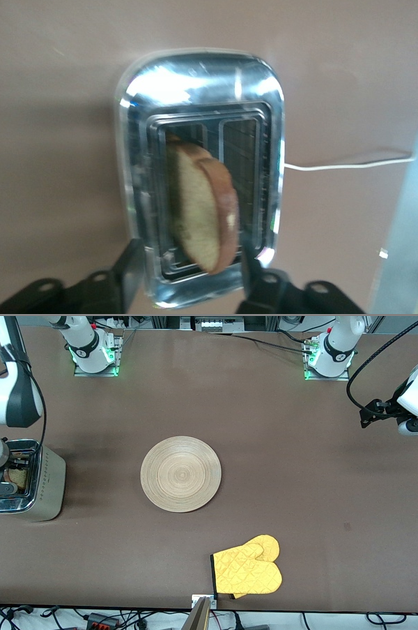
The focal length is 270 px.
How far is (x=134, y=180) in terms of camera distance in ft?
0.750

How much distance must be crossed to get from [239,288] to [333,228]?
15.61 inches

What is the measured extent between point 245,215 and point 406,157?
1.807 feet

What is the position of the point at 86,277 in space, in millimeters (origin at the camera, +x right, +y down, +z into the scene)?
(-193, 190, 424)

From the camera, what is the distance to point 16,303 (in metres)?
0.098

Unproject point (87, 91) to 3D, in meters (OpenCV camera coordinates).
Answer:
(-0.161, -0.087, 0.358)

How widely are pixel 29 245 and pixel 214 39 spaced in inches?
15.71

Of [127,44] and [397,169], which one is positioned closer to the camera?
[127,44]

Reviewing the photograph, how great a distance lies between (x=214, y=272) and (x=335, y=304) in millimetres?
145

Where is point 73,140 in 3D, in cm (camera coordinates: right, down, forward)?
(-18.4, -2.2, 36.7)

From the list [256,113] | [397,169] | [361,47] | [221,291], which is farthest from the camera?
[397,169]

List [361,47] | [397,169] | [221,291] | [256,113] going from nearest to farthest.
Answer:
[256,113], [221,291], [361,47], [397,169]

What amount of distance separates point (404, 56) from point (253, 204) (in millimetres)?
514

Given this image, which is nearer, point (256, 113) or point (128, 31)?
point (256, 113)

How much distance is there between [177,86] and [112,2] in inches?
8.23

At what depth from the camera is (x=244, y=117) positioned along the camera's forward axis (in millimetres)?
248

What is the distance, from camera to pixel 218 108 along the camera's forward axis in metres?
0.236

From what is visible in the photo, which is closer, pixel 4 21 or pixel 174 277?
pixel 174 277

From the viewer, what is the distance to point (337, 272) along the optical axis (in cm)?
66.2

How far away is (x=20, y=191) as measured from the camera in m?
0.359

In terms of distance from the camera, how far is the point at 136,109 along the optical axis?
212 mm

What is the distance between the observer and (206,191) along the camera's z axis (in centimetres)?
21.1

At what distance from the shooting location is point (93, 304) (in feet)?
0.312
